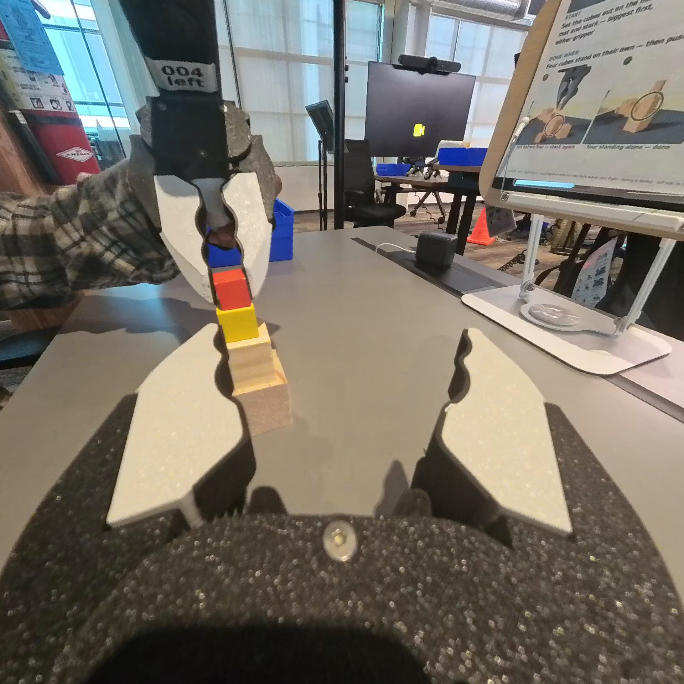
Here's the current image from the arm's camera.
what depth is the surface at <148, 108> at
Its depth is about 0.198 metres.
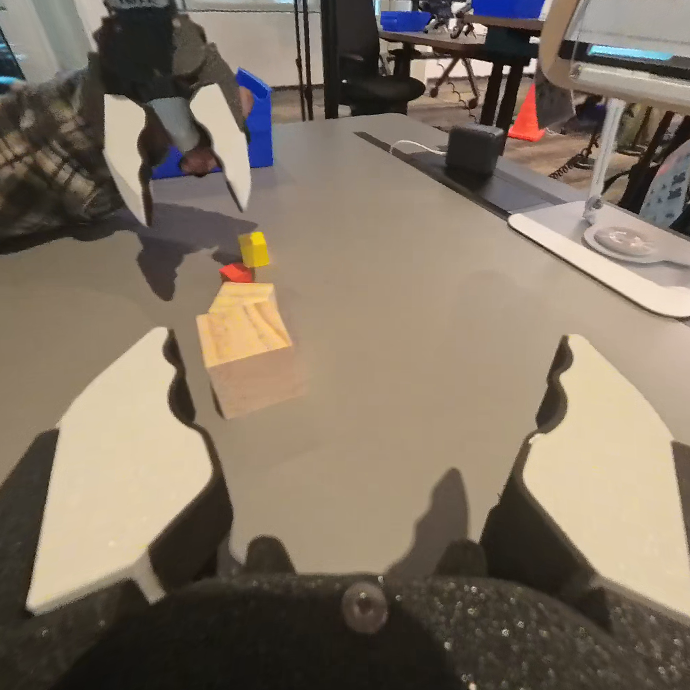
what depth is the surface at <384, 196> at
Its depth is about 0.527 metres.
